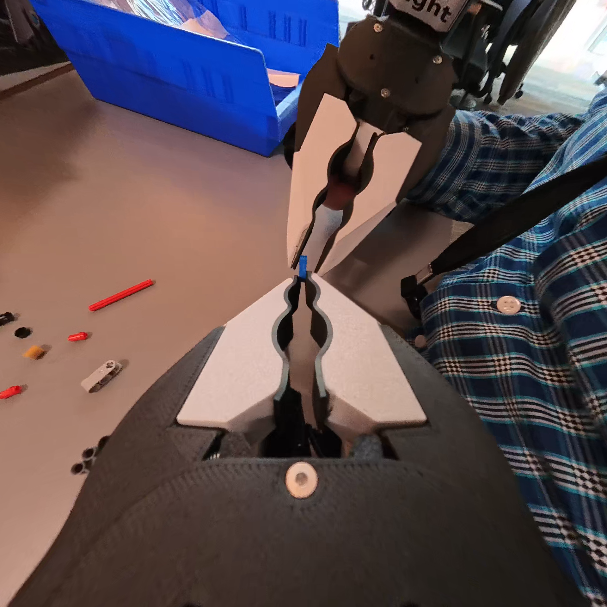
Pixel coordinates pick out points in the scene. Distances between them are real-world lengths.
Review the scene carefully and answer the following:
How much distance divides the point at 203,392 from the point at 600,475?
147mm

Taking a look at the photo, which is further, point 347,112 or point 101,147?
point 101,147

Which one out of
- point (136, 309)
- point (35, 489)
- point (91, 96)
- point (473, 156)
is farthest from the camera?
point (91, 96)

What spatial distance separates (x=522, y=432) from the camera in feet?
0.37

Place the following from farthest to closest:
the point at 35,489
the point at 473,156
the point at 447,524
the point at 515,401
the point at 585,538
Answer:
the point at 473,156, the point at 35,489, the point at 515,401, the point at 585,538, the point at 447,524

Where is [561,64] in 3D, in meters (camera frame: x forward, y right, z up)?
(2.775, 2.805, 2.606)

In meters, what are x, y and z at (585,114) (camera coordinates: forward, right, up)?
(0.251, 0.277, 0.186)

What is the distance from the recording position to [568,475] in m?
0.10

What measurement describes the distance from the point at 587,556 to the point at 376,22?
0.891ft

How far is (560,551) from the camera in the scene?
0.315 ft

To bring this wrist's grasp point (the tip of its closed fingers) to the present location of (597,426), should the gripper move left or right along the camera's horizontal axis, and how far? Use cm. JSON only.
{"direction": "right", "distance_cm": 11.3}

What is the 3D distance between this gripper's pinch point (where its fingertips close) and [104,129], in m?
0.36

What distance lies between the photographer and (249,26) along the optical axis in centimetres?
37.3

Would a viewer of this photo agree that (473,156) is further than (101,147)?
No

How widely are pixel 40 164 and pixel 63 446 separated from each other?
0.30 metres

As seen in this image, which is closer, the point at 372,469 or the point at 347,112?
the point at 372,469

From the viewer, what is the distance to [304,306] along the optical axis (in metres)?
0.22

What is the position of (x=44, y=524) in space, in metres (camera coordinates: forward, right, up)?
(0.140, -0.142, -0.121)

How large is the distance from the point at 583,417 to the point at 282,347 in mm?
127

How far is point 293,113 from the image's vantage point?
300 millimetres

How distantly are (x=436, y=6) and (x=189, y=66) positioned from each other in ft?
0.78

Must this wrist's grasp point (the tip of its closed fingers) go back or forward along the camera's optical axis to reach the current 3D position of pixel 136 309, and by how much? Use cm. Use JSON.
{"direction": "forward", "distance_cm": 5.5}

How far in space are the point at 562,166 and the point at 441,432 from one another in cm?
24.6

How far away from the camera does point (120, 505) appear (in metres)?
0.05

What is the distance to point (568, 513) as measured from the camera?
0.318ft

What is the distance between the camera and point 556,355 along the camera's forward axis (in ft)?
0.40

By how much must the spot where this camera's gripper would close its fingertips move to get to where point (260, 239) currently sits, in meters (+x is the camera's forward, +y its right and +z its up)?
(0.103, -0.044, 0.049)
